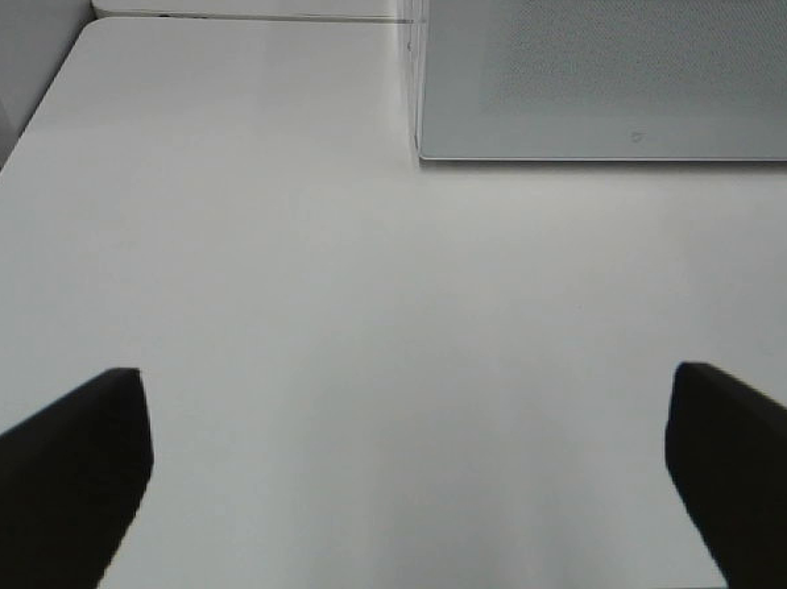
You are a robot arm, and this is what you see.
**Question:** State the up/down offset of the microwave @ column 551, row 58 from the gripper's pointing line in the tool frame.
**Answer:** 3.2 cm up

**Question:** Compared with the jaws, is the microwave on the left or the right?
**Answer:** right

**Question:** Would moving the gripper 20 cm in its pointing direction leave it still before the microwave?
**Answer:** yes

